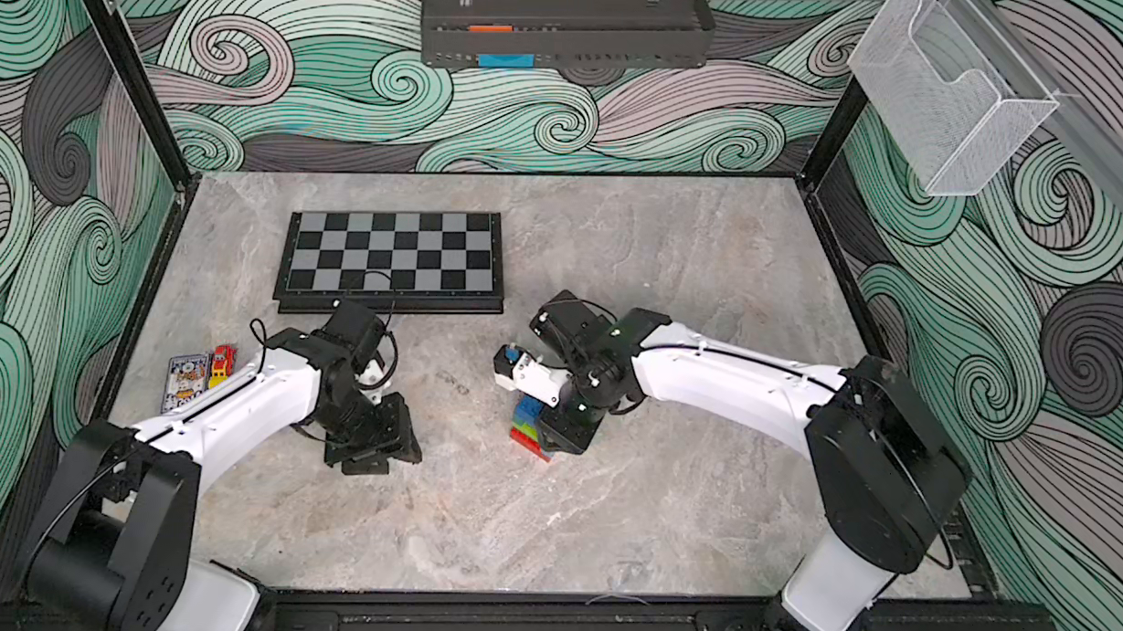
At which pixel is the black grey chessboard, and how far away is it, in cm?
(418, 262), 106.2 cm
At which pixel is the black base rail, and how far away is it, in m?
(968, 630), 0.777 m
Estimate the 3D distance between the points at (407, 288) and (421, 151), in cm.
31.9
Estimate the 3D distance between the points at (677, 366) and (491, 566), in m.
0.40
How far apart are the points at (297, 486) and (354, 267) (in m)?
0.33
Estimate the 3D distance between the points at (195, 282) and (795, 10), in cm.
104.4
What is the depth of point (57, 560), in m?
0.44
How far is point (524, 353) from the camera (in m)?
0.81
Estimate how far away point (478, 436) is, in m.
0.92
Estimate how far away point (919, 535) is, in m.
0.45
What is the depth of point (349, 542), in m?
0.83
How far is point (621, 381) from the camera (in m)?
0.65
